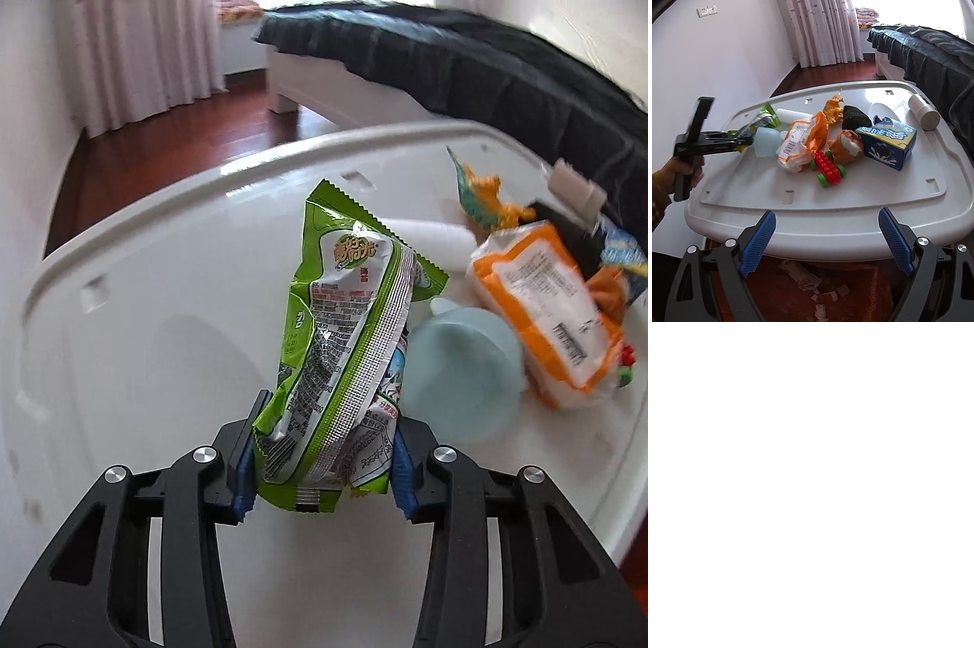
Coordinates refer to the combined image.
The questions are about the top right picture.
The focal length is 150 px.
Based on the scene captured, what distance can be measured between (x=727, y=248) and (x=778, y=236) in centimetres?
13.6

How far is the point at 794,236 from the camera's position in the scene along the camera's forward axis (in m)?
0.182

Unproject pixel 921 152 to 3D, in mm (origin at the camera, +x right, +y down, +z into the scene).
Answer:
(184, -19, 213)

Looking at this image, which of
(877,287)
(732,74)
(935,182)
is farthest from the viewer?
(732,74)

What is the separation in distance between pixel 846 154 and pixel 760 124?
0.198 meters

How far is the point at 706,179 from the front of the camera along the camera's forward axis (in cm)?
32.6

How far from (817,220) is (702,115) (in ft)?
0.827

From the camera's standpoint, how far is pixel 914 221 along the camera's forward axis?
0.503 feet

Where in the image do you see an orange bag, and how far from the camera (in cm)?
[826, 285], 36.0 cm

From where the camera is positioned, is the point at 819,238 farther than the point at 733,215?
No

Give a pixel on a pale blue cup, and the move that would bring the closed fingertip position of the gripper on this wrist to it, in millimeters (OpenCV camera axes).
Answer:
(766, 143), offset (-102, -80, 158)

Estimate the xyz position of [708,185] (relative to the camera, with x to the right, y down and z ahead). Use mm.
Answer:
(-260, 53, 309)

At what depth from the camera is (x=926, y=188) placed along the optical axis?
17.3 centimetres

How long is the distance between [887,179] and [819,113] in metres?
0.166

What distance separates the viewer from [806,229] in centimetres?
19.1

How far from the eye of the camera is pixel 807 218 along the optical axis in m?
0.201

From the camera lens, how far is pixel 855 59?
159.2 cm

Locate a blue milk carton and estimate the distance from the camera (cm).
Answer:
(888, 146), 19.4 cm

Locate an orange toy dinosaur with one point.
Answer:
[835,108]

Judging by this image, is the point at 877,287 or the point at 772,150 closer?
the point at 877,287

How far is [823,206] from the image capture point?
0.205 m

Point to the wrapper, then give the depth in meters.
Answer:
(766,118), 0.313 meters

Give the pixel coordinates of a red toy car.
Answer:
[828, 171]
